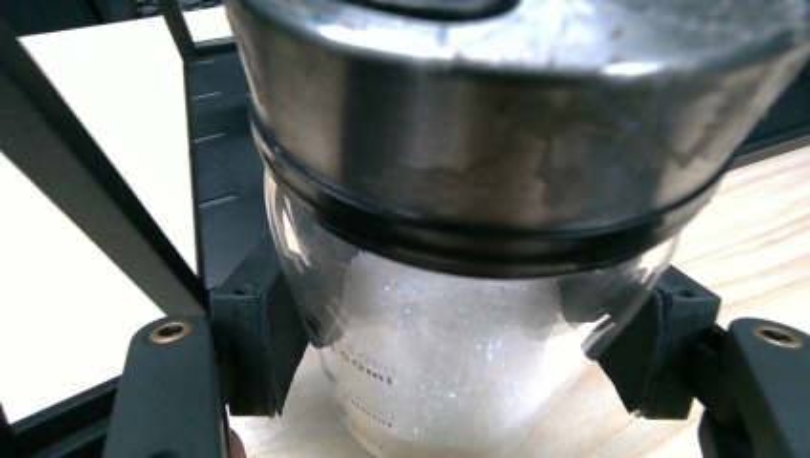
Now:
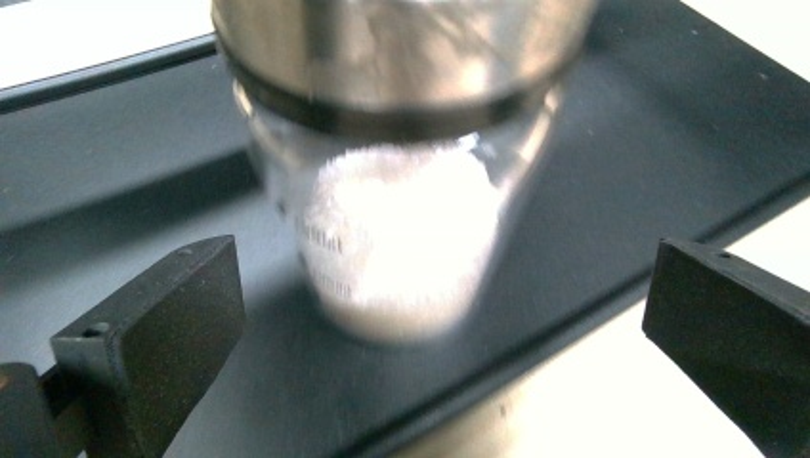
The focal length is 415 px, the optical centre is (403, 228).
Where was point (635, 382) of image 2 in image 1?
[721, 229]
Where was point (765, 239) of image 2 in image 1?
out of view
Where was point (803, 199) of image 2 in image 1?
out of view
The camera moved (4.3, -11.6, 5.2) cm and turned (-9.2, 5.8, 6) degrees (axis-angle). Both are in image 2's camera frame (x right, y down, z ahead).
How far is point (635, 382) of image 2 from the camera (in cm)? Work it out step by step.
In image 1: (721, 229)
Lens distortion: small
Without the rotation = (721, 229) rotated by (9.2, -5.8, -6) degrees = (659, 134)
Parallax in y = 134 - 382 = -248 px
Pixels from centre = 134 - 228 = -94 px
Depth = (focal length * move down - pixels from centre * move ahead) / parallax = (415 * (-11.6) - (-94) * 5.2) / (-248) = (-4814 - (-488.8)) / (-248) = -4325.2 / (-248) = 17.4 cm
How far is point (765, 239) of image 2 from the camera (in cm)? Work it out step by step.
In image 1: out of view, so can't triangulate
Depth by eye ≈ 22.3 cm
